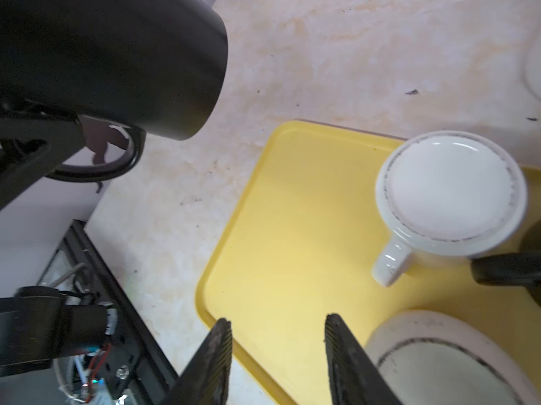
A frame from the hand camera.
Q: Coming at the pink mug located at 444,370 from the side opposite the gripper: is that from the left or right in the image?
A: right
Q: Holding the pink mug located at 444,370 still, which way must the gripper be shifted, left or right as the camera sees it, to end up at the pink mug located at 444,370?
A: right
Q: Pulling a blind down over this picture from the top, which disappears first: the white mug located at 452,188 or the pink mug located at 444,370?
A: the white mug
